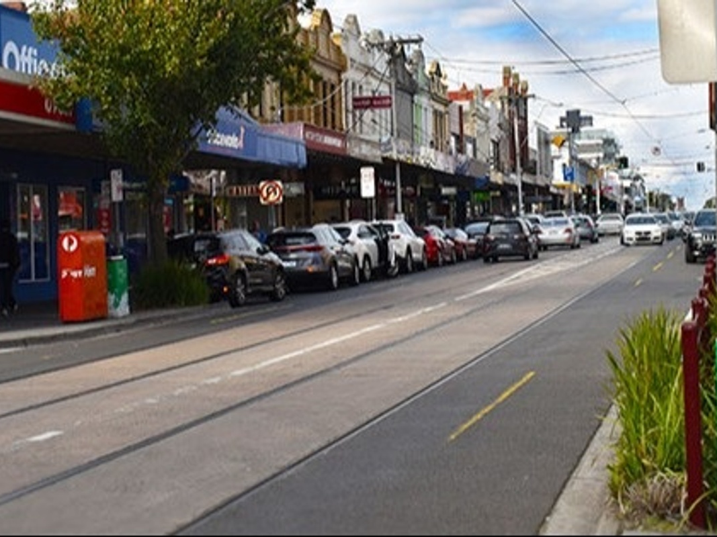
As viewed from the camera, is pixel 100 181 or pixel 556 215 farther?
pixel 556 215

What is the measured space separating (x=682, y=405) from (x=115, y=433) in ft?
16.7

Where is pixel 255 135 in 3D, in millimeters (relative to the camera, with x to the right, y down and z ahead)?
(-2749, -3550, 36593)

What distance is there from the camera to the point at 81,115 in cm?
2680

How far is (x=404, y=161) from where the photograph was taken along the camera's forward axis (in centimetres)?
5588

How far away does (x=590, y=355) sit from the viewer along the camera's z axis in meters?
16.5

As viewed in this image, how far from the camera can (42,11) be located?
1055 inches

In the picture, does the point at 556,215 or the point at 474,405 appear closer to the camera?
the point at 474,405

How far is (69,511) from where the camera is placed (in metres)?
8.19

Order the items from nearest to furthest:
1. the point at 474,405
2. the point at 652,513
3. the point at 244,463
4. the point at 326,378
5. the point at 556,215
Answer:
the point at 652,513 < the point at 244,463 < the point at 474,405 < the point at 326,378 < the point at 556,215

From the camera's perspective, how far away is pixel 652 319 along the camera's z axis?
34.6 feet

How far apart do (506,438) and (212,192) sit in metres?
34.6

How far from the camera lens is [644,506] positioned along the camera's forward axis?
779 centimetres

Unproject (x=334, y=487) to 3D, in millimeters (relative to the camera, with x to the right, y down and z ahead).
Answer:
(-156, 1421, 8849)

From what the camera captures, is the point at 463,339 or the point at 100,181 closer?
the point at 463,339

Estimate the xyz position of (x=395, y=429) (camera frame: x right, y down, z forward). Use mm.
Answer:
(305, 1327, 11262)

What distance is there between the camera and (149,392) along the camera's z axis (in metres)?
14.1

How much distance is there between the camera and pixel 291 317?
25233mm

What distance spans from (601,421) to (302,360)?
596cm

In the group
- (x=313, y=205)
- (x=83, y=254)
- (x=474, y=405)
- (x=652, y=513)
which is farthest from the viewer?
(x=313, y=205)

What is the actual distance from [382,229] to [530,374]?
90.0ft

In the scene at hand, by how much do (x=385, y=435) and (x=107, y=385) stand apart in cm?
492

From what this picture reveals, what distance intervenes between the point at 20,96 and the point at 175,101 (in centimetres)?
326
